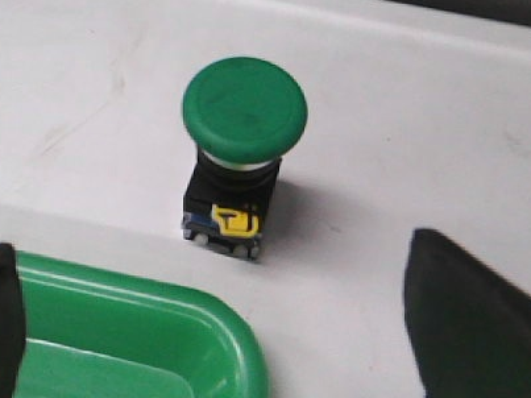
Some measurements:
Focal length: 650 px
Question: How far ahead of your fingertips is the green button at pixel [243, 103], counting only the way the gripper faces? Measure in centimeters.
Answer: About 8.4 centimeters.

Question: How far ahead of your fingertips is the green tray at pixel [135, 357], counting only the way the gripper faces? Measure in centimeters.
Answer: About 7.8 centimeters.

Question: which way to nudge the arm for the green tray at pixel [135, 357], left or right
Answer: Left.

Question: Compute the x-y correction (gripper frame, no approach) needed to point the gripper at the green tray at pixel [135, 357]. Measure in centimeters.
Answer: 2.8 centimeters to the left, then 8.5 centimeters down.

